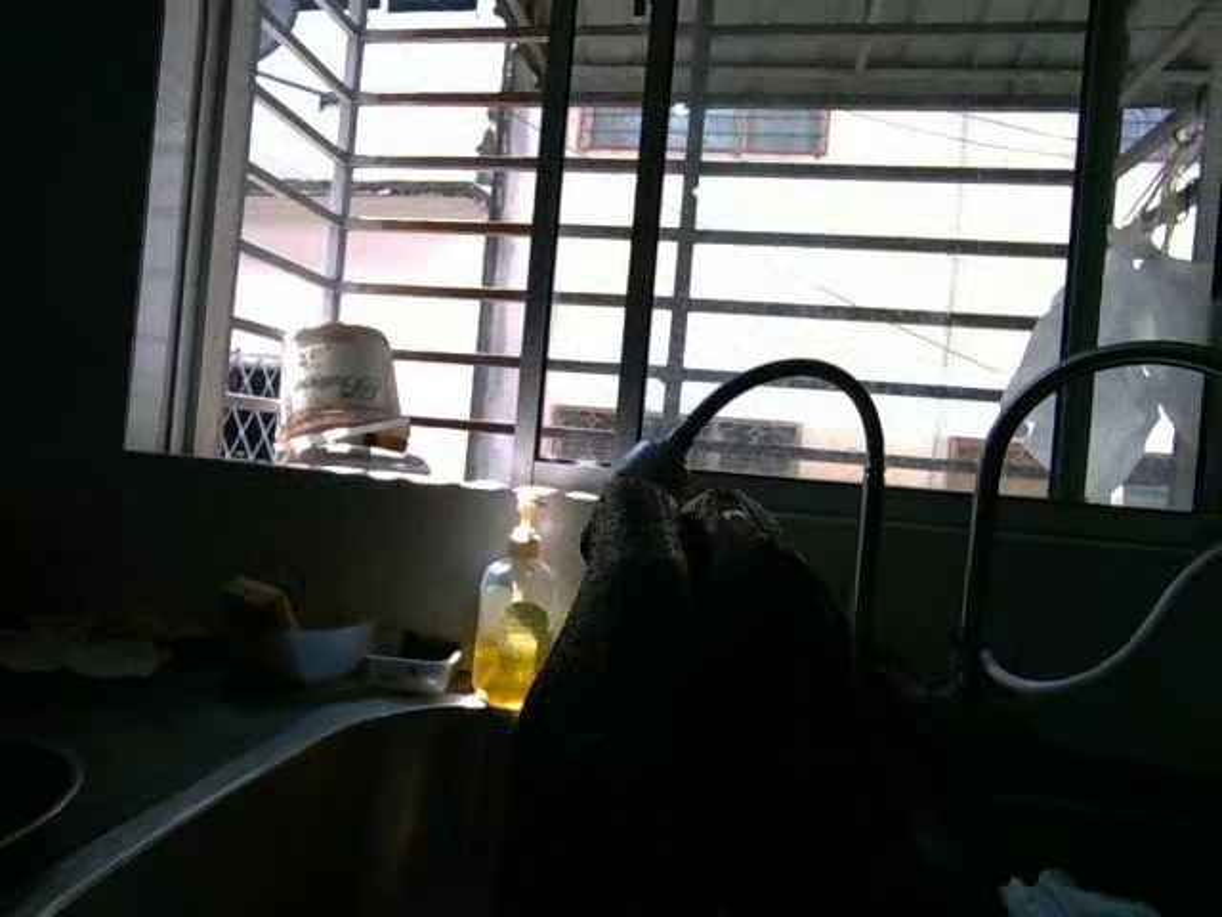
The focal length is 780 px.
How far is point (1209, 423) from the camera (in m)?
0.675
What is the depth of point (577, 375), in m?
0.818
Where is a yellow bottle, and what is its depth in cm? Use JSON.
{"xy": [516, 631], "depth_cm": 62.4}
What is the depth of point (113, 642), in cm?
71.8
